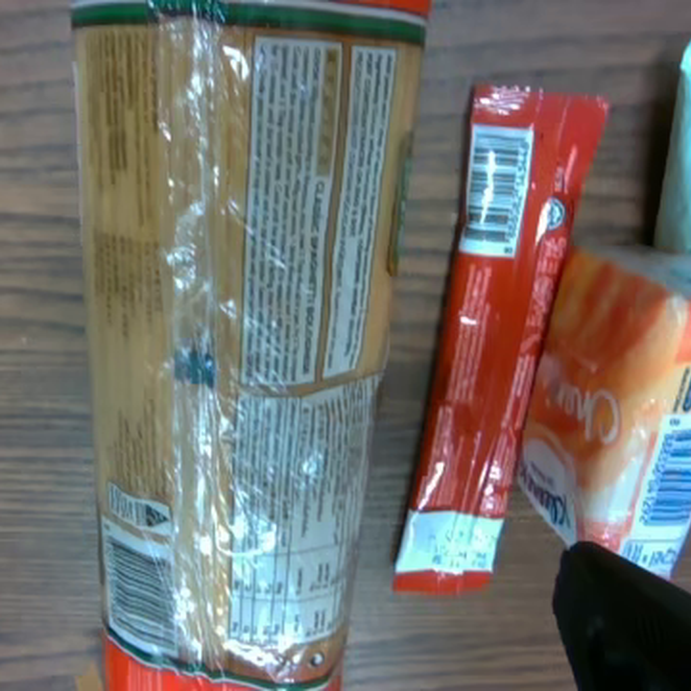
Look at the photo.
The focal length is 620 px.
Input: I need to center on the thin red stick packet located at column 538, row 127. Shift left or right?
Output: right
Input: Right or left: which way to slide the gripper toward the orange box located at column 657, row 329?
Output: right
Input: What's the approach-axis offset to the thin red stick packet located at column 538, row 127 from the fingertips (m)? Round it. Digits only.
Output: 0.09
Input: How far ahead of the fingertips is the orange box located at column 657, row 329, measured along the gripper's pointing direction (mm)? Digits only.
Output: 48
